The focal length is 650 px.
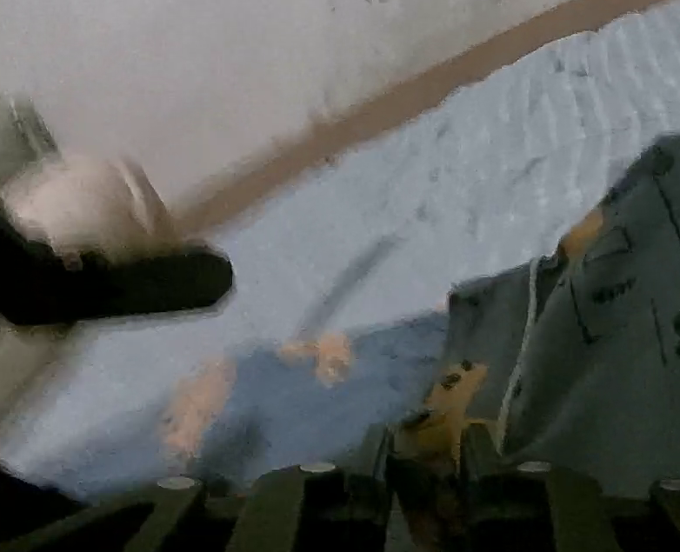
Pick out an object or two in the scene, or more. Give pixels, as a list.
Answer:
- pants (663, 329)

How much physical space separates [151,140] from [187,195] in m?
0.197

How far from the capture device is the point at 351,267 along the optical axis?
0.452 meters

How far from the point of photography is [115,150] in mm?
1910

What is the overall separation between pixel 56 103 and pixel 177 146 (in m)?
0.471

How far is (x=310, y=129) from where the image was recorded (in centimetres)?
165.8

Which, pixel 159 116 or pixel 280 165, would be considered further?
pixel 159 116

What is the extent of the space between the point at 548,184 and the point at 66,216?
0.832 m

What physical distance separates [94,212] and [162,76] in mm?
851

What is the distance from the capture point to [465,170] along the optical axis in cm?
47.4

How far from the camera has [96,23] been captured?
169.0 centimetres

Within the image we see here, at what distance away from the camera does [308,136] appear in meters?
1.615

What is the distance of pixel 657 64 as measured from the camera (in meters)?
0.406

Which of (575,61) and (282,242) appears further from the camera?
(282,242)

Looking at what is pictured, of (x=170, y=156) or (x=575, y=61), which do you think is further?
(x=170, y=156)

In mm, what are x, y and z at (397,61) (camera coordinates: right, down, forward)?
(129, -512, 1493)

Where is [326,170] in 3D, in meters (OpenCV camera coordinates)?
(-0.017, -0.124, 0.765)

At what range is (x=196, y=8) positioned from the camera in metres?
1.577
